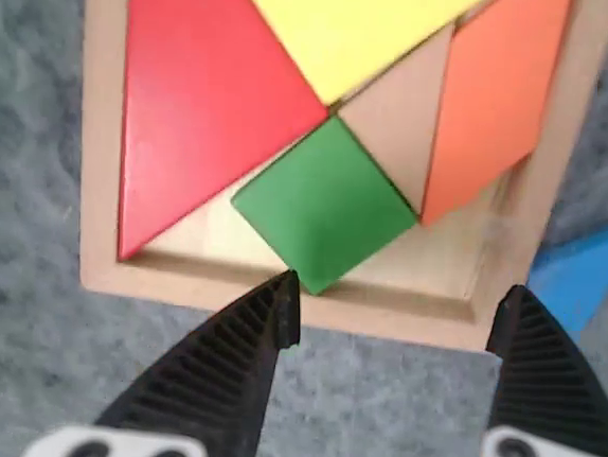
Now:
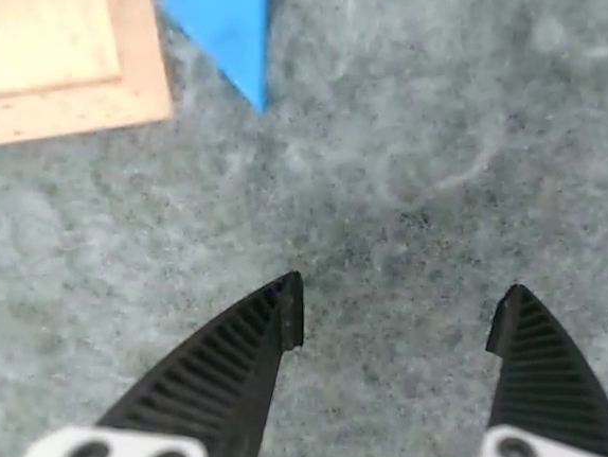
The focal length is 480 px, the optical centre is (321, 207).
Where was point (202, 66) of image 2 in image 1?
hidden
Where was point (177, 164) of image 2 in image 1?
[469, 357]
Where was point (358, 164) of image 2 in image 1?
hidden
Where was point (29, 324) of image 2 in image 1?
[312, 422]
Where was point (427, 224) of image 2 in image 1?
out of view
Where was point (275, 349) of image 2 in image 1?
on the gripper
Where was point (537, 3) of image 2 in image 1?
out of view
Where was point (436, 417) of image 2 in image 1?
out of view
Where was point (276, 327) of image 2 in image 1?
on the gripper
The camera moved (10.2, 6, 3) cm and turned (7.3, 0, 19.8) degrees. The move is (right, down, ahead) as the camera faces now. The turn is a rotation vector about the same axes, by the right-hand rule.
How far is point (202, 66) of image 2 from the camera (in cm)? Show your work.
Same point in image 1: hidden, so can't triangulate
Estimated depth ≈ 11.8 cm
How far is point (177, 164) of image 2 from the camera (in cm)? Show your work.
Same point in image 1: (469, 357)
Lens distortion: small
Without the rotation = (469, 357) rotated by (-7.3, 0, -19.8) degrees = (530, 363)
Parallax in x = 530 - 177 = 353 px
Pixels from centre = 530 - 321 = 209 px
Depth = (focal length · move right - pixels from centre · move ahead) / parallax = (480 · 10.2 - 209 · 3) / 353 = (4896 - 627) / 353 = 4269 / 353 = 12.1 cm
